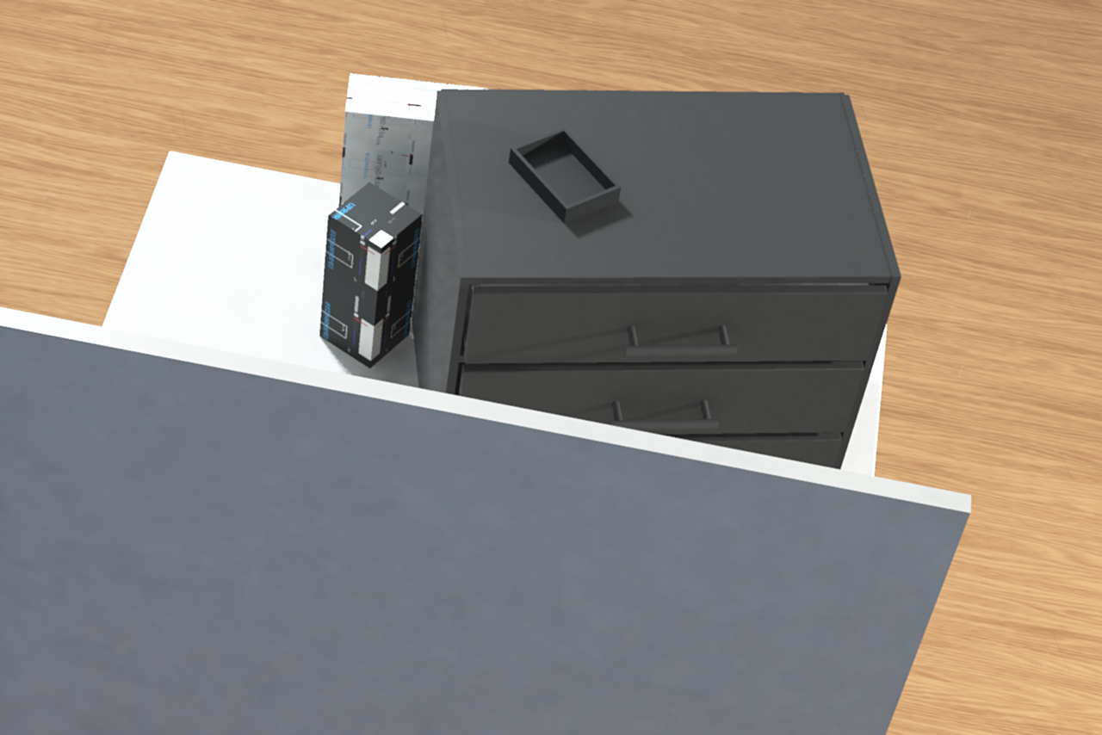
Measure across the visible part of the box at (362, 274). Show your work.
Physical span: about 10.1 cm
Edges: (324, 270), (415, 280)
Span in pixels = sqrt((415 - 324)^2 + (280 - 270)^2) = 92 px
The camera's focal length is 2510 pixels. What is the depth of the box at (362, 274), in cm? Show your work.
Depth = focal length * physical span / span in pixels = 2510 * 10.1 / 92 = 275.6 cm
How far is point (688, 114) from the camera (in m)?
2.640
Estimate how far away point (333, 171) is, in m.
4.122
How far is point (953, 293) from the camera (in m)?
4.099
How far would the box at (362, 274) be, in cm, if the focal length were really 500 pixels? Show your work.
Depth = focal length * physical span / span in pixels = 500 * 10.1 / 92 = 54.9 cm
